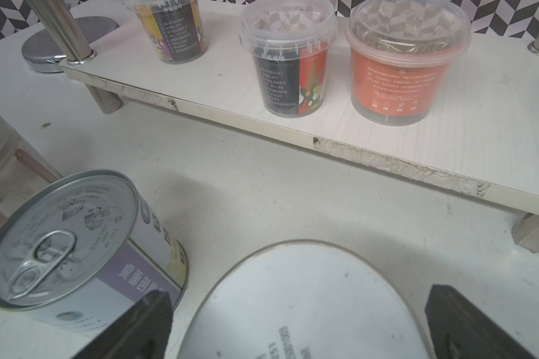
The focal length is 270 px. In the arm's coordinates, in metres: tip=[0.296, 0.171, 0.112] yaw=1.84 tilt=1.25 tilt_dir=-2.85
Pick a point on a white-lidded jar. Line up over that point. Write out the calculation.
White-lidded jar: at (298, 316)
Where the gripper would land: (296, 300)
Error right in the picture: about 0.000 m
Error up in the picture: about -0.005 m
Picture right, in the arm's axes = (cos(yaw), sin(yaw)) = (cos(1.84), sin(1.84)) = (-0.266, 0.964)
Picture up, in the arm's axes = (-sin(yaw), cos(yaw)) = (-0.964, -0.266)
Move = error right * picture right + error up * picture up = 0.000 * (-0.266, 0.964) + (-0.005) * (-0.964, -0.266) = (0.005, 0.001) m
New position = tip + move = (0.296, 0.171) + (0.005, 0.001) = (0.301, 0.172) m
Length of the move = sqrt(0.005^2 + 0.001^2) = 0.005 m
Lined up before moving (within 0.02 m)? 0.005 < 0.02, so yes
